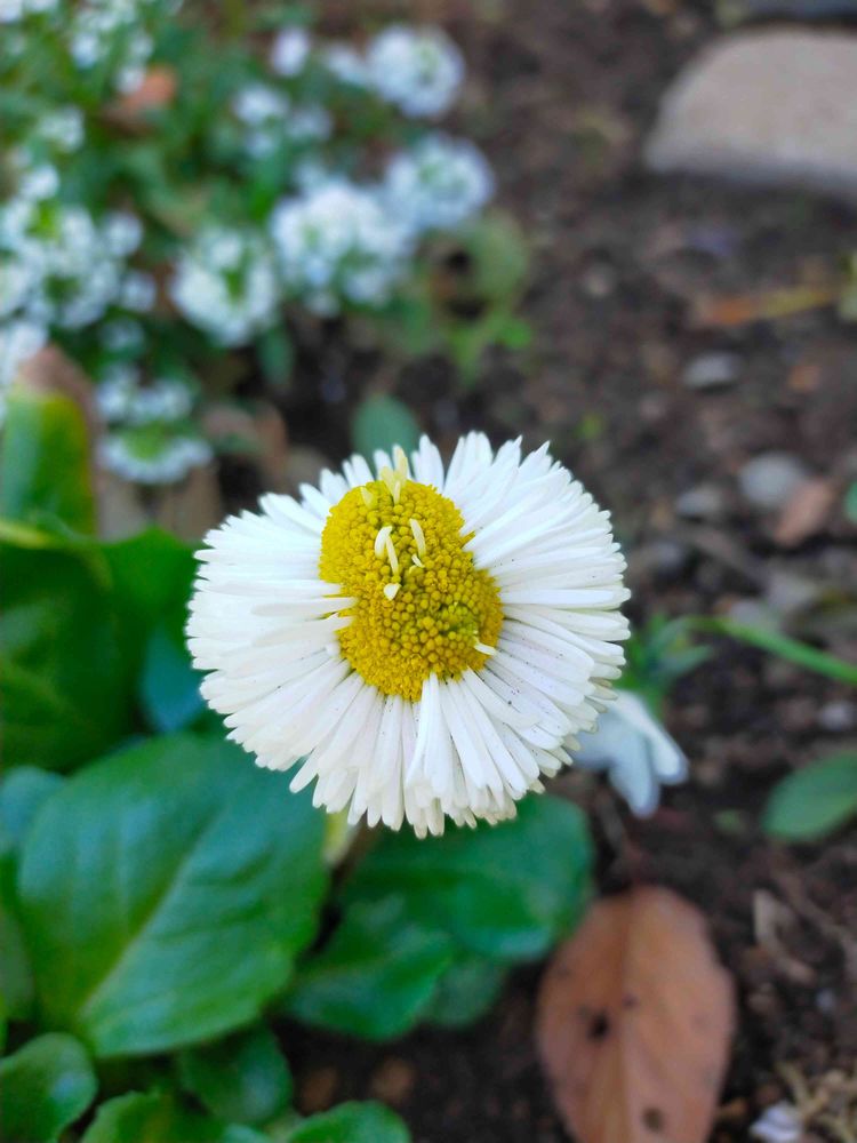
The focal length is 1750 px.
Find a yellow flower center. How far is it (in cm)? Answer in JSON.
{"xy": [408, 584], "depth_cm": 16.0}
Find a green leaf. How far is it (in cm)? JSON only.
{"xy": [168, 894], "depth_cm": 19.7}
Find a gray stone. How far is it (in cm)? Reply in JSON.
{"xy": [771, 479], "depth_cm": 27.8}
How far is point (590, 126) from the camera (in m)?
0.347
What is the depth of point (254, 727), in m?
0.162
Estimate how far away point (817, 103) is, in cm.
32.9
